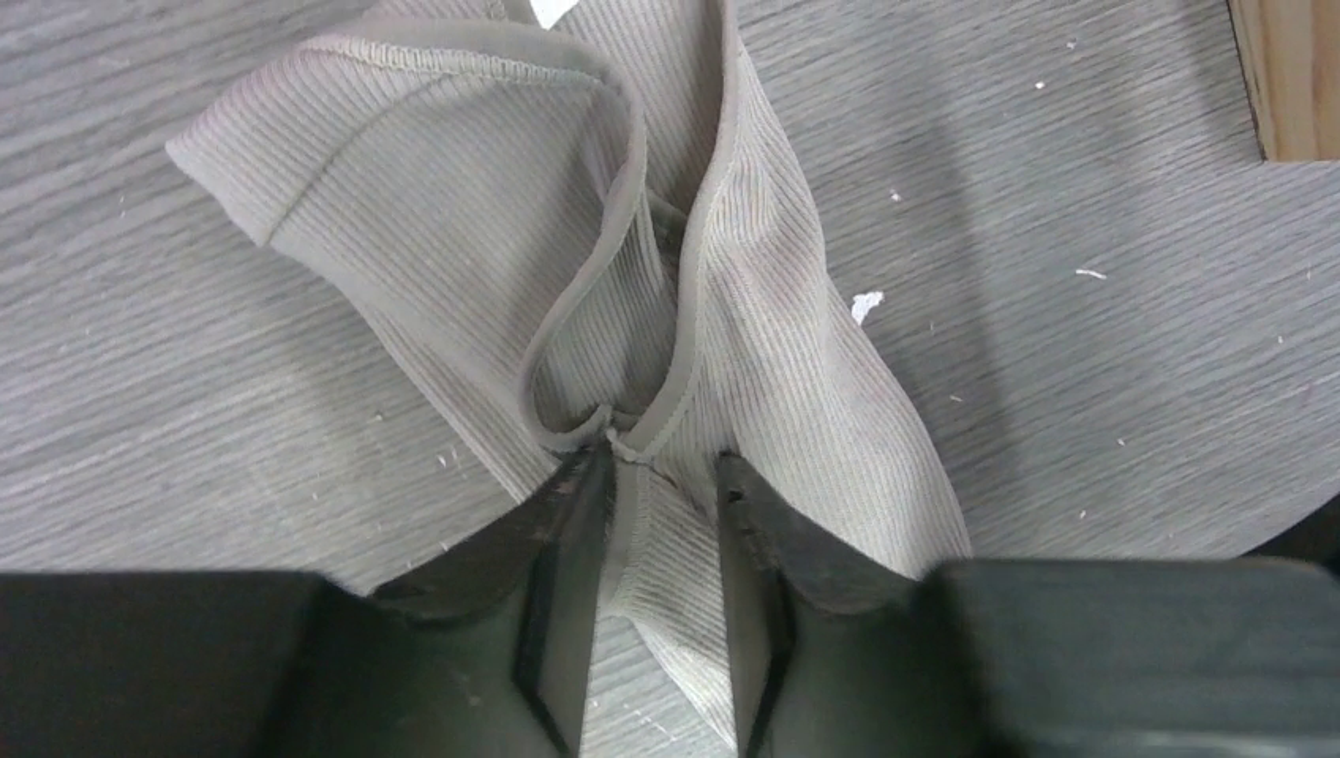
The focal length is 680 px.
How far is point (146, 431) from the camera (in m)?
0.14
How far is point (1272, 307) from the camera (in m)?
0.19
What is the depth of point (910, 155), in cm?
16.1
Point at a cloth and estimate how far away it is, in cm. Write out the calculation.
Position in the image: (533, 182)
Endpoints: (467, 444), (785, 141)
Size in the image = sqrt((785 - 467)**2 + (444 - 141)**2) = 439 px
True size ~ 9.8 cm
Distance from the camera = focal length * true size / size in the image = 680 * 9.8 / 439 = 15.2 cm
